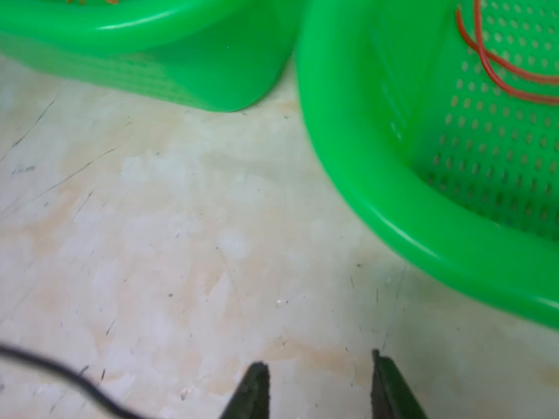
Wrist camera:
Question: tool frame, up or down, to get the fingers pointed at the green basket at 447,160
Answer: up

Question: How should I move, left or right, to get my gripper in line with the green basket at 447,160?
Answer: right

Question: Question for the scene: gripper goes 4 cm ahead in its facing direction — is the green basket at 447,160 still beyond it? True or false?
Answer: true

